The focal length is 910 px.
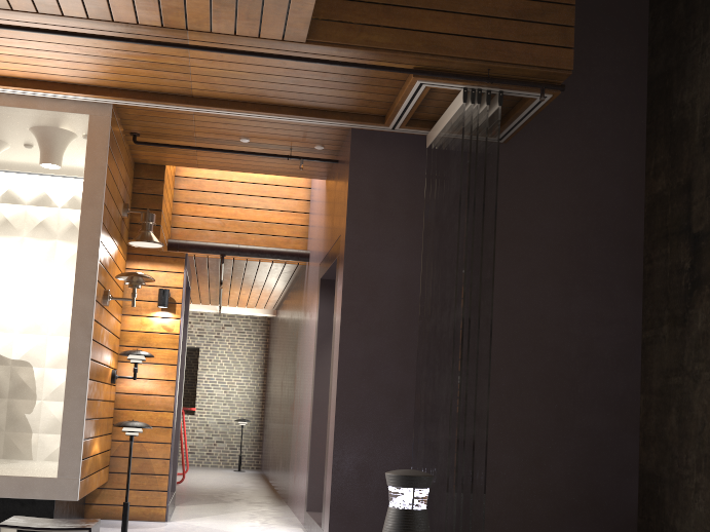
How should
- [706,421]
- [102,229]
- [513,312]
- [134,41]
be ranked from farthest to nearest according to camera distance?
[513,312]
[102,229]
[706,421]
[134,41]

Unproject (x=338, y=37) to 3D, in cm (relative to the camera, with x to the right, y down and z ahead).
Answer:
(-9, -130, 528)

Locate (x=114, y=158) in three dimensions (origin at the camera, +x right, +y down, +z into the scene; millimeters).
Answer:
(-1744, -776, 6641)

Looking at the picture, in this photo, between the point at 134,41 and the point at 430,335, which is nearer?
the point at 134,41

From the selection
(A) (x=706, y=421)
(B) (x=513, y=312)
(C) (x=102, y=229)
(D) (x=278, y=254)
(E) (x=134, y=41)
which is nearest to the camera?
(E) (x=134, y=41)

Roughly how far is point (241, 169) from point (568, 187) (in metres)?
2.84

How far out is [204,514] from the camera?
8.32 meters

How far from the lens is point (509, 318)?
6.64 metres

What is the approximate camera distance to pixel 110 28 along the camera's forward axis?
5193 millimetres

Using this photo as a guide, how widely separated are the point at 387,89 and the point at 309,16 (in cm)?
111

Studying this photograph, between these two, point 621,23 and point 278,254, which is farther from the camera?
point 278,254

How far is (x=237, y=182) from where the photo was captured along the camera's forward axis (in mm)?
9563

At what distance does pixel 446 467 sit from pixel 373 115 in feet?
8.31

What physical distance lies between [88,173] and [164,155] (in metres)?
1.54

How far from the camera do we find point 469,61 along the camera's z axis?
5.40 m

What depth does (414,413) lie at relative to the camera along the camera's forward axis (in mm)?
6202

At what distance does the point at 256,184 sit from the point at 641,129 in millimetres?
4089

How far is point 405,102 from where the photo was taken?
5.92 meters

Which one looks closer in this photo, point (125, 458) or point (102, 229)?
point (102, 229)

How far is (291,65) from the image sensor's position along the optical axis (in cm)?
559

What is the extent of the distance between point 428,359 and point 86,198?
2.54m

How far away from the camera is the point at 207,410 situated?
50.5ft

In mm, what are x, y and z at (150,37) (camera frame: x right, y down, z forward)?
(-1171, -1305, 5287)
